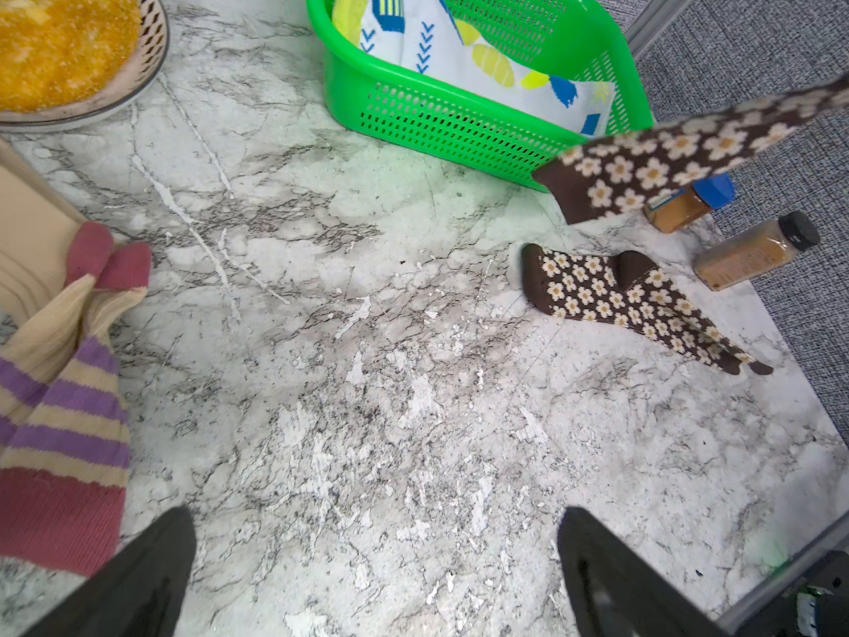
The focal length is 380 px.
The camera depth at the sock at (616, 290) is 433 mm.
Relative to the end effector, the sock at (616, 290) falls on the right.
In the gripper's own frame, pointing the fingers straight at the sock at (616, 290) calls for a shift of 280 mm right and 89 mm down.
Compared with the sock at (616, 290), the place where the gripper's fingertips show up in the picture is lower.
